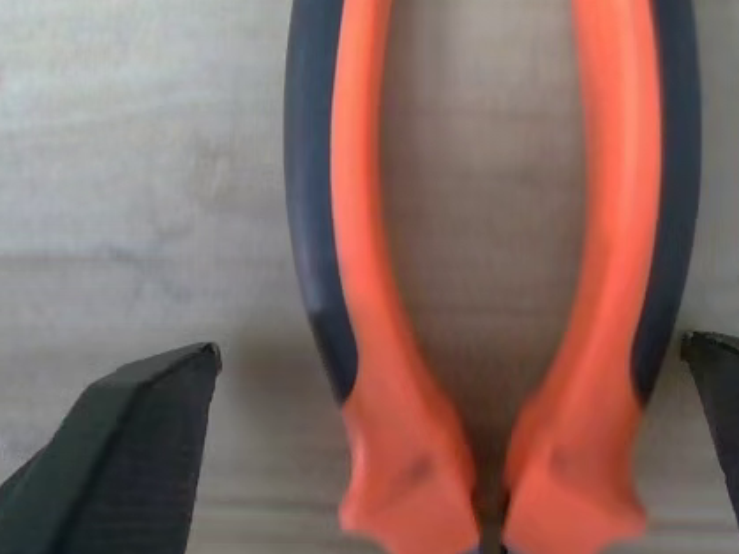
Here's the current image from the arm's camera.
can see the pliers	Yes
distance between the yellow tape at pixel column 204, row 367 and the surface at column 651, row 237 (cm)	Yellow tape not visible
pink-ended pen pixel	Not found
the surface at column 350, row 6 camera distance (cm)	8.7
